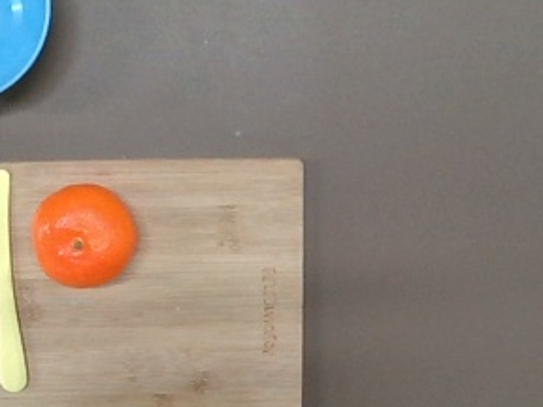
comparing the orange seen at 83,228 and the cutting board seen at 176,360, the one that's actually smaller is the orange.
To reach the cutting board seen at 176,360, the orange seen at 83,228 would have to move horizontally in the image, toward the right.
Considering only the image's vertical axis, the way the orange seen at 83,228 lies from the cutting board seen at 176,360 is up.
